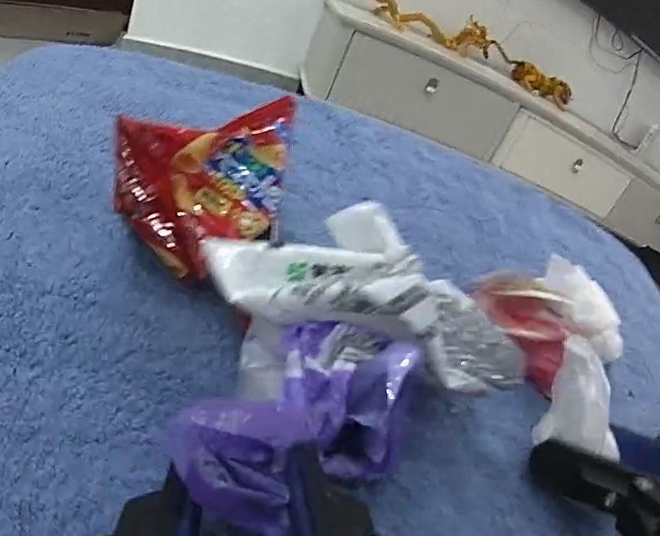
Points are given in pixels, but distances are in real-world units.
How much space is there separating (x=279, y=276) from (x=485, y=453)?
111mm

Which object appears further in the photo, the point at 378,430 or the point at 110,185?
the point at 110,185

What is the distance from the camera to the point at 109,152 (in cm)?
24.5

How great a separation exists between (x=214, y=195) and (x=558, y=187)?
1.746m

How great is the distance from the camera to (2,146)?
0.218 metres

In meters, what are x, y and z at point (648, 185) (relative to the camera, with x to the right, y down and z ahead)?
(1.259, -0.349, 1.683)

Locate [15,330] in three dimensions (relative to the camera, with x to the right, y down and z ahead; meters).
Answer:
(-0.106, 0.019, 0.147)

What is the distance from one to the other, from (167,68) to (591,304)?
1.090 feet

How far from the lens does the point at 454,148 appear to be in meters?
1.550

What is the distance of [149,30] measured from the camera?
1.480 meters

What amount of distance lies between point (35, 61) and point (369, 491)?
352 mm

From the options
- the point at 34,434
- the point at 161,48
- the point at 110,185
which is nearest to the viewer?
the point at 34,434

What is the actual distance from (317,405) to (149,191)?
0.097 m

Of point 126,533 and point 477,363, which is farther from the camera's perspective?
point 477,363

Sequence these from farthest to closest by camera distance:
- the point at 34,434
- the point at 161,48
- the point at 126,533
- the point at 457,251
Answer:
the point at 161,48 > the point at 457,251 > the point at 34,434 > the point at 126,533

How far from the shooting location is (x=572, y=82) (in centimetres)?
168.2

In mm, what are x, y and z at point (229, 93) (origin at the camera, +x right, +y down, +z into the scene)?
(-69, -129, 351)

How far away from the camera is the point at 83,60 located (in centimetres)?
32.3

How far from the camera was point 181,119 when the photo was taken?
0.974ft

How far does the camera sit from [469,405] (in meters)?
0.205

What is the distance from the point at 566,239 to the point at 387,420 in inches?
12.70

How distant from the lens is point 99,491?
120mm

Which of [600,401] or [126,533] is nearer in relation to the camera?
[126,533]
